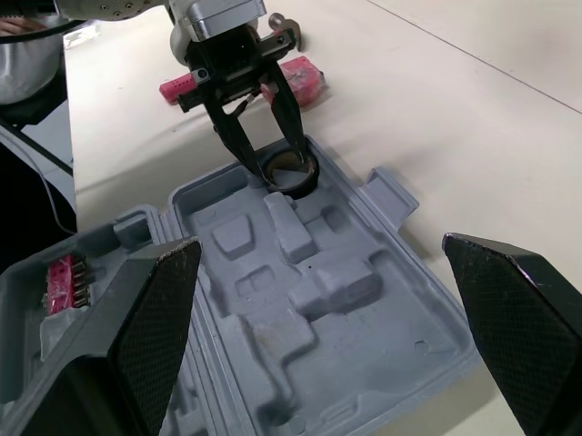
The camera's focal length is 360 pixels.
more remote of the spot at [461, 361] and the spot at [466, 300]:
The spot at [461, 361]
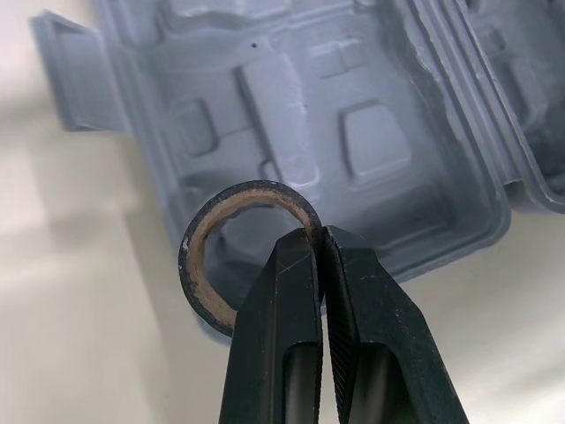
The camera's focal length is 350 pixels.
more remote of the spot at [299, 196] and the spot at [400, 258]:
The spot at [400, 258]
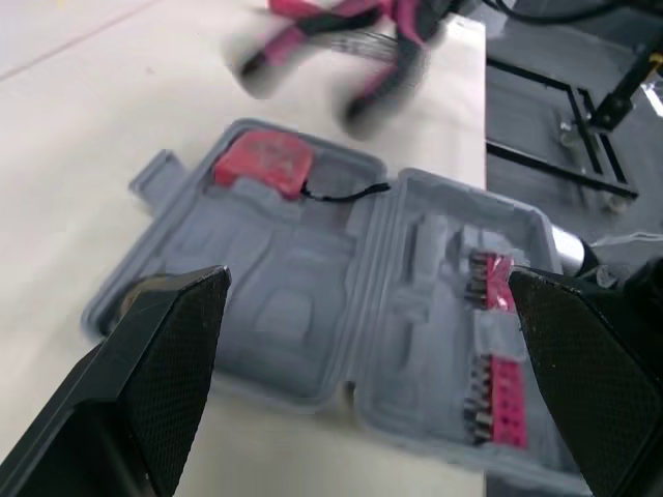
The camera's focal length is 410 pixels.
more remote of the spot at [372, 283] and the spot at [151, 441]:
The spot at [372, 283]
